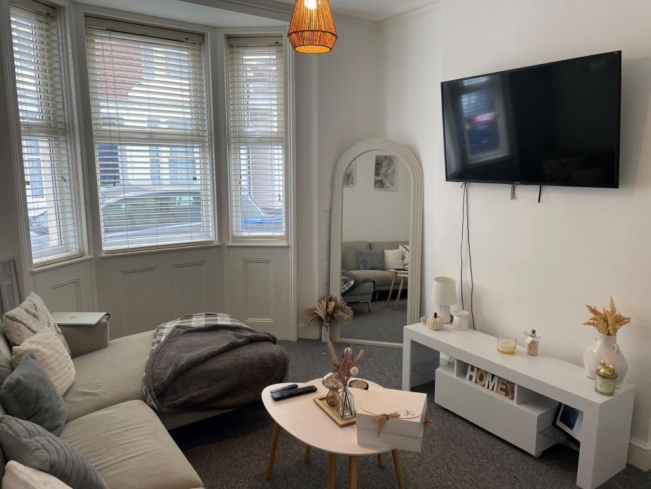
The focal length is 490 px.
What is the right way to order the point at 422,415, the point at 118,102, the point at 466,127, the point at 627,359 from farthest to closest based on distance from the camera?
the point at 118,102 > the point at 466,127 > the point at 627,359 > the point at 422,415

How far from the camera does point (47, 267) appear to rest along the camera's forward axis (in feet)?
10.7

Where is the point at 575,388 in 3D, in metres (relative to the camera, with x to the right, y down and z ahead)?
(1.22, 0.70, 2.36)

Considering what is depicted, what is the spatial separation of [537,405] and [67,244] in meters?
3.27

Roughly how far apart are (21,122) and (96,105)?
0.62m

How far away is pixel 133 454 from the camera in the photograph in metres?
1.94

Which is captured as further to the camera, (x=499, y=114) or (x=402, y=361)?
(x=402, y=361)

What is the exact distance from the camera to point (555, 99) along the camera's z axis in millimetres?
2557

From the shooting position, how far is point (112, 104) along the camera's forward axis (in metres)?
3.69

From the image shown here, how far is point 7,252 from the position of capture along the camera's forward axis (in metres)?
3.00

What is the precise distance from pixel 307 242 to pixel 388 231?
0.71 metres

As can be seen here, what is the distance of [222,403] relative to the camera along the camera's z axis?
264 centimetres

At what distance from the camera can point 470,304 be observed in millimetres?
3324

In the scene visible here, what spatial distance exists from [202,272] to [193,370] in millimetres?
1676

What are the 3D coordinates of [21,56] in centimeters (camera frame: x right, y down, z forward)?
(-194, -119, 310)

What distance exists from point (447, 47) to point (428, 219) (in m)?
1.30

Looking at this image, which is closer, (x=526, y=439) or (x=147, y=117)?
(x=526, y=439)

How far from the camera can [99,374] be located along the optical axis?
262 cm

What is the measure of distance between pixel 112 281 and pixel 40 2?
1.98 meters

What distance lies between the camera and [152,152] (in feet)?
12.8

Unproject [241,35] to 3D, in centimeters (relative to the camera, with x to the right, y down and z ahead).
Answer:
(-69, -172, 400)

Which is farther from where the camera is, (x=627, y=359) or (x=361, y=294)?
(x=361, y=294)

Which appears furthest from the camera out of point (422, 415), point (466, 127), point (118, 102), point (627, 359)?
point (118, 102)
